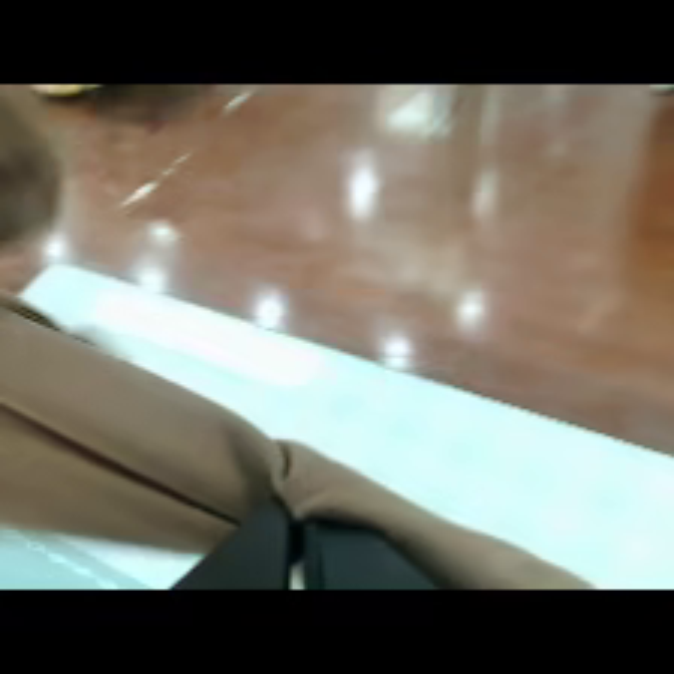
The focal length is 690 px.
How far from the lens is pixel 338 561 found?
0.476 feet
